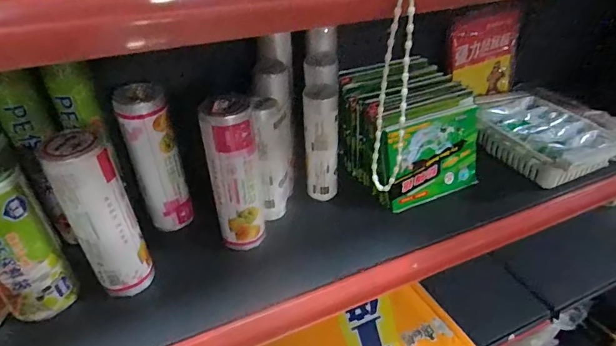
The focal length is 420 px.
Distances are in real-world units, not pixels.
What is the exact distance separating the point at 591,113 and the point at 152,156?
0.706 m

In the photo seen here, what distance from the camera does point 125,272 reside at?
48.1 cm

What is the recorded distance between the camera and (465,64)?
0.721 meters

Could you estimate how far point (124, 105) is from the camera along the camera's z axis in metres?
0.496

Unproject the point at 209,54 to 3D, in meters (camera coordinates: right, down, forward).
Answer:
(-0.147, -0.178, 0.626)

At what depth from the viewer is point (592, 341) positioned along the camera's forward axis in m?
1.178

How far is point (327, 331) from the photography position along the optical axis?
0.723 meters

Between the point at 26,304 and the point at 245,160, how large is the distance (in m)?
0.285

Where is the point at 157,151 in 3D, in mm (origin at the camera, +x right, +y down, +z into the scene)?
(-185, -27, 516)

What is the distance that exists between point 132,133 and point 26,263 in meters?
0.174

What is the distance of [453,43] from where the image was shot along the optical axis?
692 millimetres

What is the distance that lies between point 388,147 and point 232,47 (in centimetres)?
28.3

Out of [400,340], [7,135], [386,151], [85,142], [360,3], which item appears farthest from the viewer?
[400,340]

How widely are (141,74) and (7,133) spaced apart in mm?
177

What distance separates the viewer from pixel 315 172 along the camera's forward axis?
605 millimetres

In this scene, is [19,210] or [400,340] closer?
[19,210]

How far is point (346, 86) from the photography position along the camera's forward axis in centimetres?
63.9

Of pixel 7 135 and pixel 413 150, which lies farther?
pixel 413 150

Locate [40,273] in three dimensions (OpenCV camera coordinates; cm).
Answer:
(-28.6, 10.8, 44.8)

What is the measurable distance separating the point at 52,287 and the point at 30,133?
0.175 metres

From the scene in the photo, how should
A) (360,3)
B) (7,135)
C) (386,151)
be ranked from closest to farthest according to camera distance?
(360,3)
(7,135)
(386,151)

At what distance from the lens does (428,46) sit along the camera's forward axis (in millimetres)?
701

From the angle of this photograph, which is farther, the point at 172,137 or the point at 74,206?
the point at 172,137
